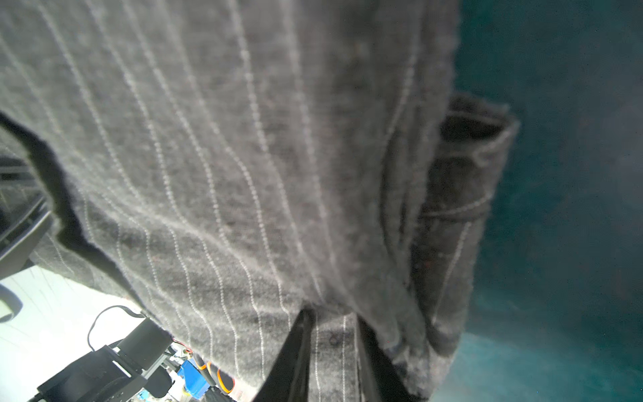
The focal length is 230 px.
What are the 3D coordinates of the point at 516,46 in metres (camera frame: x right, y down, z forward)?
(0.033, -0.025, 0.039)

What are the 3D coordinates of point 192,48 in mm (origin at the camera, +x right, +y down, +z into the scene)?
(-26, -26, 43)

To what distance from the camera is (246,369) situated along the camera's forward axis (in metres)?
0.127

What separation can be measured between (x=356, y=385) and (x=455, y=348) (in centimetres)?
4.6

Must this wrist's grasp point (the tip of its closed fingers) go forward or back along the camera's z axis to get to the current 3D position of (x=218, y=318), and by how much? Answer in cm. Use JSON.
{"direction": "forward", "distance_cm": 2.6}

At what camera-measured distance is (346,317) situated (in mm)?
86

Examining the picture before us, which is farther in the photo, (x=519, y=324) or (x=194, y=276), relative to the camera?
(x=194, y=276)

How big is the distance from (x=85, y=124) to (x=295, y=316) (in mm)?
93

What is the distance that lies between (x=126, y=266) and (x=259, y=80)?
129 millimetres

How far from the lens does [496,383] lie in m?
0.088

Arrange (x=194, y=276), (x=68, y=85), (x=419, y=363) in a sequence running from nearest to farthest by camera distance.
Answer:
(x=68, y=85) → (x=419, y=363) → (x=194, y=276)

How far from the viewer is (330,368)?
100 millimetres

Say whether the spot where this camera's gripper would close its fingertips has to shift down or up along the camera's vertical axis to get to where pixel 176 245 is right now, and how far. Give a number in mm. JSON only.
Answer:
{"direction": "up", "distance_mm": 30}

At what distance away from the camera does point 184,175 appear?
0.061m

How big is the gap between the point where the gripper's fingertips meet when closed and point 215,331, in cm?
7.2

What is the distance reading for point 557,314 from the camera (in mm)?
62

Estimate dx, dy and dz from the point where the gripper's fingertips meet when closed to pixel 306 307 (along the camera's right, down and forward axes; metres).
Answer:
(-0.007, -0.008, -0.003)

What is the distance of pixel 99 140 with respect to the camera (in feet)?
0.204

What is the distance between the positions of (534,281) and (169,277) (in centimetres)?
14.7

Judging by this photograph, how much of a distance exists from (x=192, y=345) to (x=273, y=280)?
3.84 inches

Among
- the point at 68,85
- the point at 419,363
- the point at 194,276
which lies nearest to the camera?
the point at 68,85

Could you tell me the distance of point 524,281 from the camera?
0.201ft

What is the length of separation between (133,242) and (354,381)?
12.0 centimetres

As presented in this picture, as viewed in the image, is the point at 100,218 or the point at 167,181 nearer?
the point at 167,181

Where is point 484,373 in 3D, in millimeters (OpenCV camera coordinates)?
(62, 65, 88)

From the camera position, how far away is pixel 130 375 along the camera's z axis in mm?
343
